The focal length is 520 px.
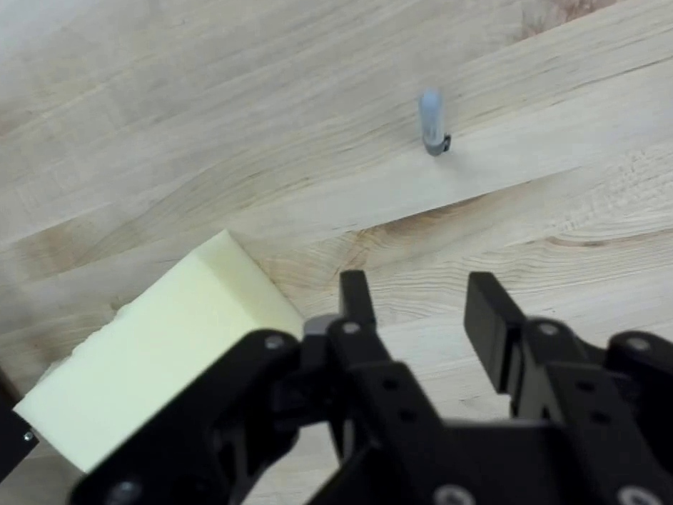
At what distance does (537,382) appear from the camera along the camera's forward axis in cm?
11.5

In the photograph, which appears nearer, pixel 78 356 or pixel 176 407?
pixel 176 407

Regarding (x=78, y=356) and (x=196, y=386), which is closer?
(x=196, y=386)

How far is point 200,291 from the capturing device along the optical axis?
0.389m

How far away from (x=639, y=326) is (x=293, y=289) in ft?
0.837

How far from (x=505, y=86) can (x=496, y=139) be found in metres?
0.033

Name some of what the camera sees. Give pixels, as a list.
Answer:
- pen [432,123]

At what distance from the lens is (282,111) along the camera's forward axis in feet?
1.189

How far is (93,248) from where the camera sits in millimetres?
462

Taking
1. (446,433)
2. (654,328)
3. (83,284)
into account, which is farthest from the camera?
(83,284)

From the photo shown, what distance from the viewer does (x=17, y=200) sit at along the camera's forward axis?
0.457 m

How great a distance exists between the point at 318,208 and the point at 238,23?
13.6cm

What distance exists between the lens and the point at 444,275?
39.2 centimetres

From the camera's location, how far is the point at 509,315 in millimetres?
141

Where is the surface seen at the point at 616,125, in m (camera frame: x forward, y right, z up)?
(0.318, 0.168, 0.076)

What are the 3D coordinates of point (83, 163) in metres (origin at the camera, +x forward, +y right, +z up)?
(0.423, -0.207, 0.072)

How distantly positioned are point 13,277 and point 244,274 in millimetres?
261

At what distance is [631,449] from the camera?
8.1cm
